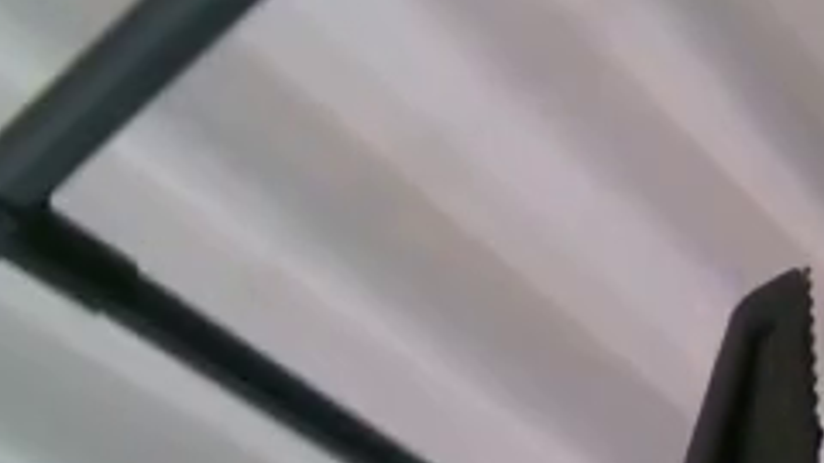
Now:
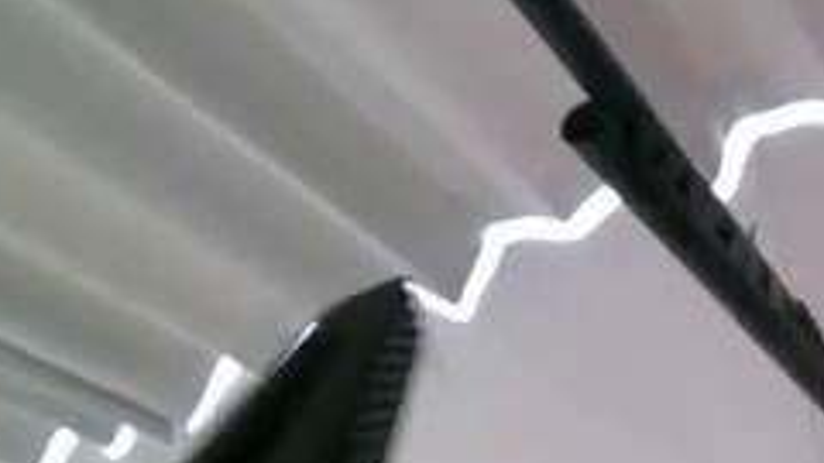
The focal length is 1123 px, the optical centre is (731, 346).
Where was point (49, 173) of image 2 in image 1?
out of view
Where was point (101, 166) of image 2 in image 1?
out of view
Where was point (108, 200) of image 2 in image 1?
out of view
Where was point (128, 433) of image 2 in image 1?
out of view
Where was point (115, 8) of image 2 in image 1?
out of view
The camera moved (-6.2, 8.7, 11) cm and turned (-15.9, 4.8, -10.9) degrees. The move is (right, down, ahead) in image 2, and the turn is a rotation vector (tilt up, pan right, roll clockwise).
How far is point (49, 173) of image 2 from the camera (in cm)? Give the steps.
Match in image 1: out of view, so can't triangulate
Depth ≈ 126.9 cm
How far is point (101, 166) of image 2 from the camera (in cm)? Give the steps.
Match in image 1: out of view, so can't triangulate
Depth ≈ 126.8 cm
